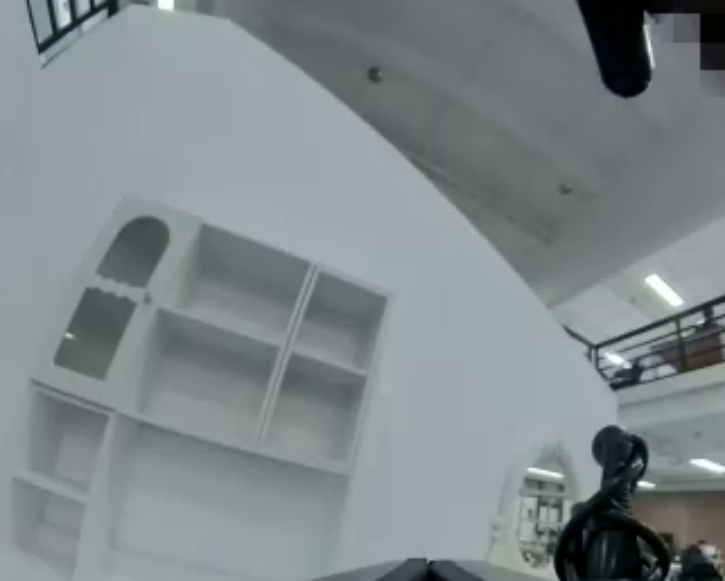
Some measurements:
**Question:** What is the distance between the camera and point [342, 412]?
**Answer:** Roughly 1.20 meters.

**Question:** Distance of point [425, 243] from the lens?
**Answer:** Roughly 1.70 meters.

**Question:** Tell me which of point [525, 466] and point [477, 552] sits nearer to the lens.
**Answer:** Point [477, 552].

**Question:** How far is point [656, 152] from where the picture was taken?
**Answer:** Roughly 3.74 meters.

